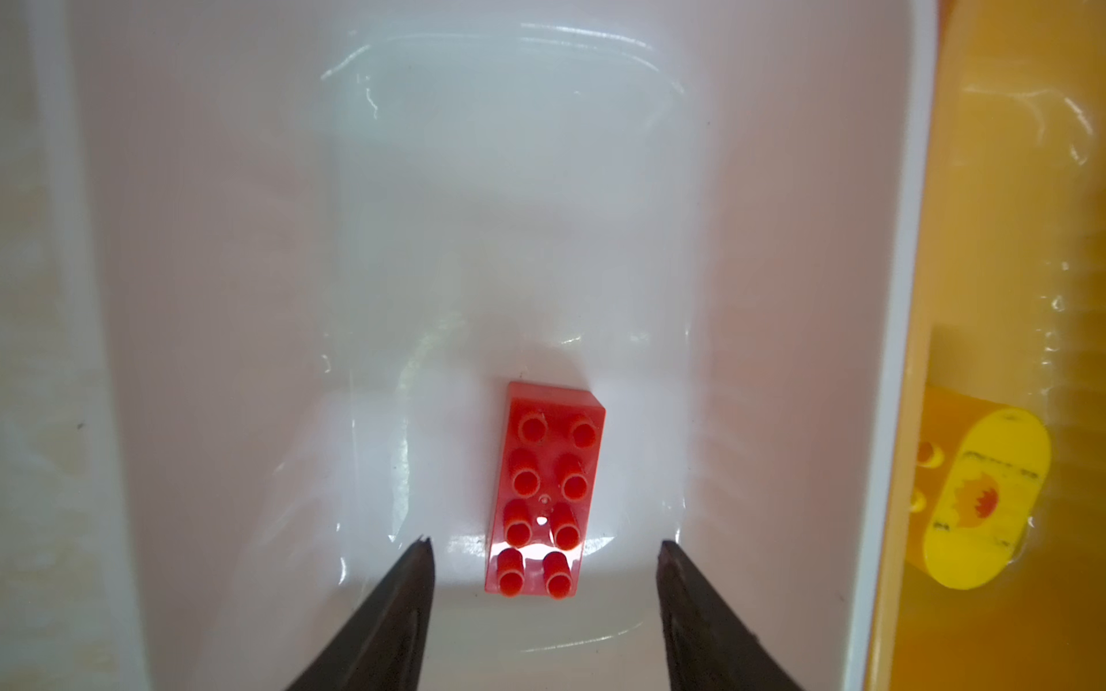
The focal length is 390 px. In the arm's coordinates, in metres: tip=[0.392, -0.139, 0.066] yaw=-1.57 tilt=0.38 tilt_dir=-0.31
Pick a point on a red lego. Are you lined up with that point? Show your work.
Red lego: pixel (555, 418)
Where the gripper would land: (530, 497)
Error right in the image: about 0.008 m
Error up in the image: about 0.023 m
Image right, in the arm's axes = (cos(yaw), sin(yaw)) = (cos(-1.57), sin(-1.57)) = (0.001, -1.000)
Image up, in the arm's axes = (-sin(yaw), cos(yaw)) = (1.000, 0.001)
Move = error right * image right + error up * image up = 0.008 * (0.001, -1.000) + 0.023 * (1.000, 0.001) = (0.023, -0.008) m
New position = tip + move = (0.392, -0.139) + (0.023, -0.008) = (0.415, -0.147) m
Length of the move = sqrt(0.023^2 + (-0.008)^2) = 0.024 m
Lined up (within 0.02 m)? 0.024 >= 0.02, so no
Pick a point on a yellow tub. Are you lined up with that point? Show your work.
Yellow tub: pixel (969, 320)
Where the gripper would land: (530, 497)
Error right in the image: about 0.188 m
Error up in the image: about 0.051 m
Image right, in the arm's axes = (cos(yaw), sin(yaw)) = (cos(-1.57), sin(-1.57)) = (0.001, -1.000)
Image up, in the arm's axes = (-sin(yaw), cos(yaw)) = (1.000, 0.001)
Move = error right * image right + error up * image up = 0.188 * (0.001, -1.000) + 0.051 * (1.000, 0.001) = (0.051, -0.188) m
New position = tip + move = (0.392, -0.139) + (0.051, -0.188) = (0.443, -0.327) m
Length of the move = sqrt(0.051^2 + (-0.188)^2) = 0.195 m
Lined up (within 0.02 m)? 0.195 >= 0.02, so no
